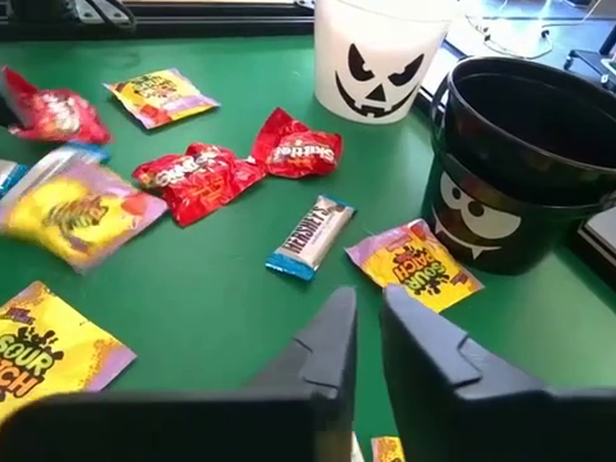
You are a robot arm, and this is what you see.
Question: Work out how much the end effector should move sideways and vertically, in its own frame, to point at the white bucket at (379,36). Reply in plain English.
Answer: The in-plane displacement from the gripper axis to the white bucket at (379,36) amounts to 2.9 centimeters right and 8.9 centimeters up.

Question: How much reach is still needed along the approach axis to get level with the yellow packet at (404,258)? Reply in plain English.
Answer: That'd be 18.3 centimeters.

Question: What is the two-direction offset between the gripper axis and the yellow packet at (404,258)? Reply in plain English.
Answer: To line the gripper up with the yellow packet at (404,258) in its own frame, it should move 4.0 centimeters right and 6.9 centimeters down.

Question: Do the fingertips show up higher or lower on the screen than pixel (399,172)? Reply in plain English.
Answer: The fingertips are lower in the shot.

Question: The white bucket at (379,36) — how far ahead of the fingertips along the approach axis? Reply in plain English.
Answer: 31.6 centimeters more.

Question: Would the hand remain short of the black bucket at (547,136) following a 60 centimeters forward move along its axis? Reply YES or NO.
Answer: NO

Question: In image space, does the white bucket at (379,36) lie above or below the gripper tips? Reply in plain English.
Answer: In the photo, the white bucket at (379,36) is above the gripper tips.

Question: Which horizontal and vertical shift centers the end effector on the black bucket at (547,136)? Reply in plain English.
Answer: The move is 16.9 centimeters right and 0.8 centimeters up.

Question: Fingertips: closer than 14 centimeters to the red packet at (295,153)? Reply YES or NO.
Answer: NO

